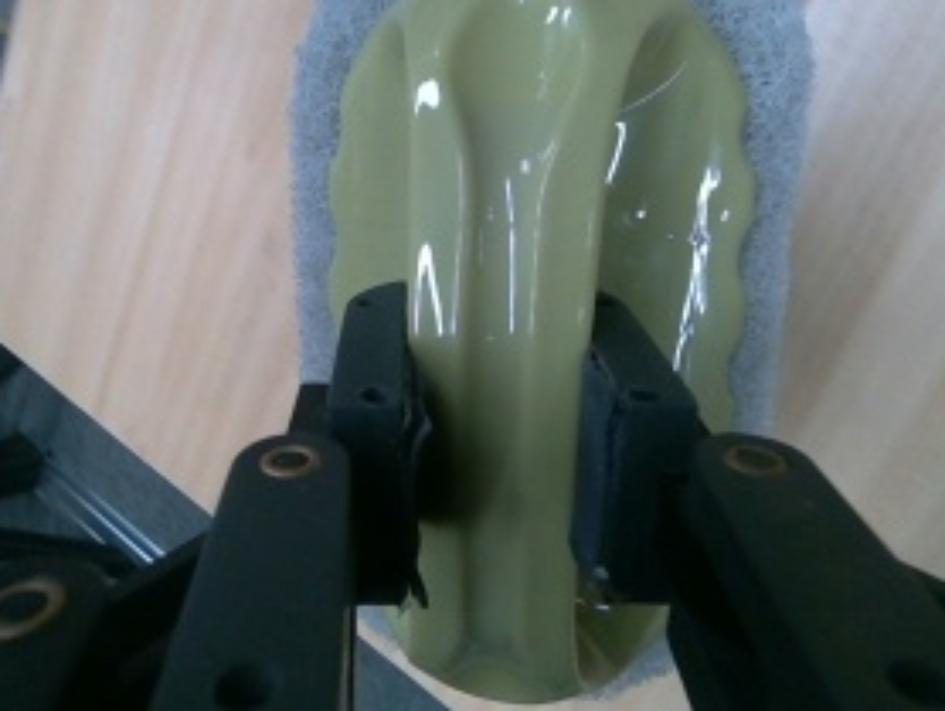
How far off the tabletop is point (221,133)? 0 mm
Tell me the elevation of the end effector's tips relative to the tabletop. 150 mm
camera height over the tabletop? 252 mm
